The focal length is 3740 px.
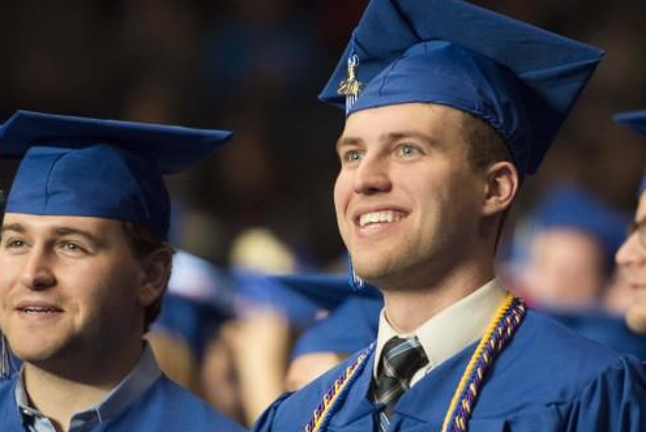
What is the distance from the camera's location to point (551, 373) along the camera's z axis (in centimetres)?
599

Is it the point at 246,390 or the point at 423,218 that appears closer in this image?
the point at 423,218

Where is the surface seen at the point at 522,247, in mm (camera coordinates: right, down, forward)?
(873, 137, 16364)

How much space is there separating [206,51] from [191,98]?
0.59 m

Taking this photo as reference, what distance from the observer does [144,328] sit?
23.8ft

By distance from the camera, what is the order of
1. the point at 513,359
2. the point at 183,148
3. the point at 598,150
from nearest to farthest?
the point at 513,359 < the point at 183,148 < the point at 598,150

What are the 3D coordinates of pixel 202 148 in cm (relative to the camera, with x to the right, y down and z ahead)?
(-24, -13, 742)

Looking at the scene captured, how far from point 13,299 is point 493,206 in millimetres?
1063

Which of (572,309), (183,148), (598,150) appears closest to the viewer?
(183,148)

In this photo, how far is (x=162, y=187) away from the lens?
738cm

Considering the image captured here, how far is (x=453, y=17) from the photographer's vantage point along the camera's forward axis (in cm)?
642

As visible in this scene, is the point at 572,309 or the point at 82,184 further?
the point at 572,309

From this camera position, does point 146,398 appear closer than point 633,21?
Yes

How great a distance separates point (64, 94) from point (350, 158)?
14379 millimetres

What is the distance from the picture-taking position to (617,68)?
63.1 ft

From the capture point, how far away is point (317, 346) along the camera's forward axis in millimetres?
8529

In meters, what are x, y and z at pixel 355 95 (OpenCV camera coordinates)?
(0.06, -0.21, 6.55)

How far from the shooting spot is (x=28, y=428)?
705cm

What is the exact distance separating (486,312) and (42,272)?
1.05m

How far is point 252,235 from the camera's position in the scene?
16834 millimetres

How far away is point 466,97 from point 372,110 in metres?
0.18

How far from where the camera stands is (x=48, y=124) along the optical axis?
717 centimetres

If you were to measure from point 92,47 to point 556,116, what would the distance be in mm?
15150
